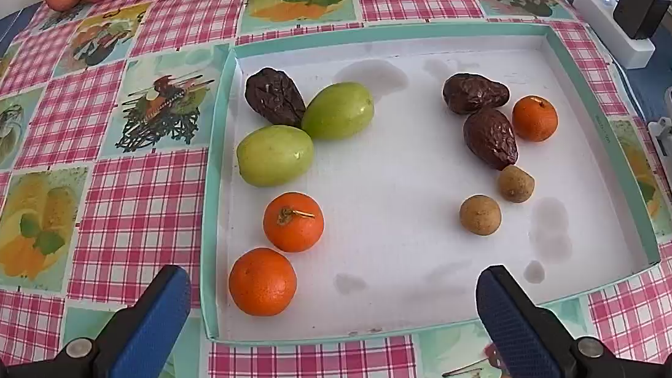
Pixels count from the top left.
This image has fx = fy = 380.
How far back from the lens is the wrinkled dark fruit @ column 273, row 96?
Close to 26.1 centimeters.

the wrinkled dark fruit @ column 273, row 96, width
Around 4.8 centimeters across.

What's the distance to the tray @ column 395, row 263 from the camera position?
Roughly 21.8 centimeters.

